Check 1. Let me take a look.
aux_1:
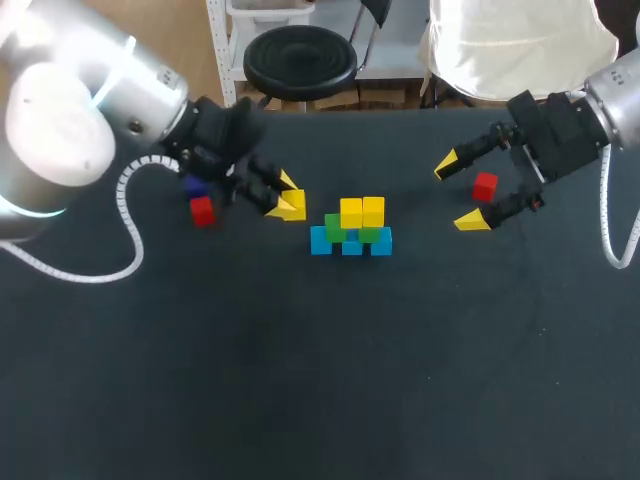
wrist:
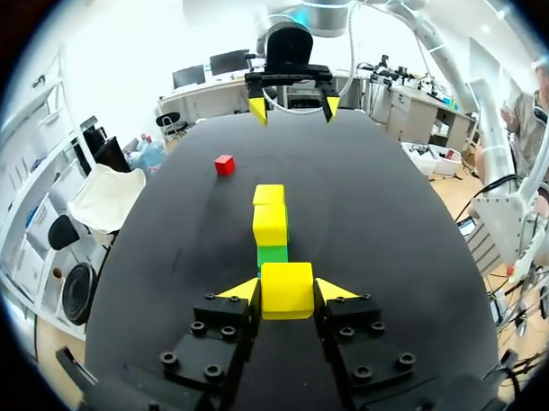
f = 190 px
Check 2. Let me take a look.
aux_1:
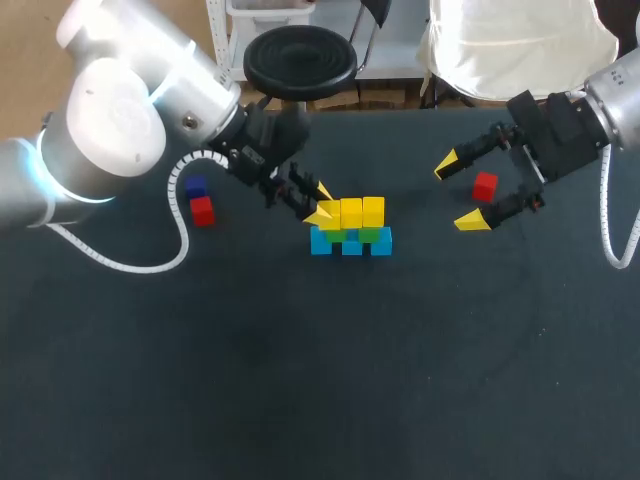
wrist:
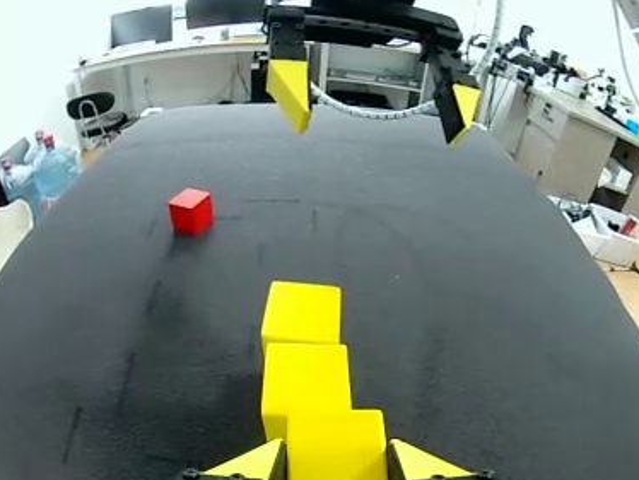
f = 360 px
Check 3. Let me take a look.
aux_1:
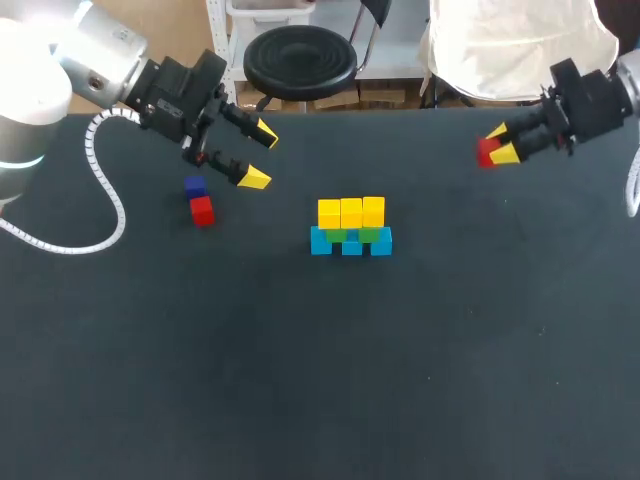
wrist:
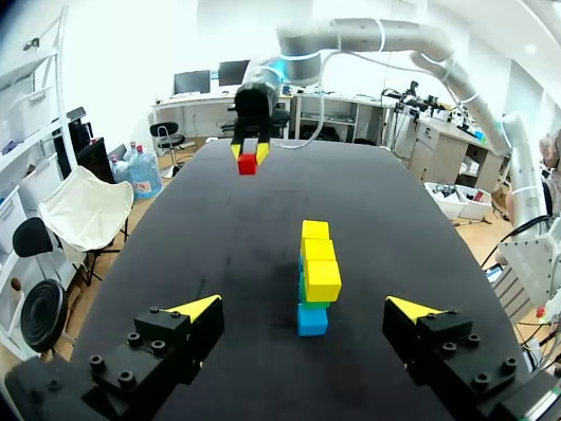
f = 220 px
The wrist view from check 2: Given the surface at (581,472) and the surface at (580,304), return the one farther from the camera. the surface at (580,304)
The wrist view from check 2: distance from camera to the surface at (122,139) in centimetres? about 54.3 cm
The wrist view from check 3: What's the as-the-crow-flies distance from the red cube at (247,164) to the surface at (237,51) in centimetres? about 313.2 cm
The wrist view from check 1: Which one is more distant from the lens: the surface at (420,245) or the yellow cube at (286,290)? the surface at (420,245)
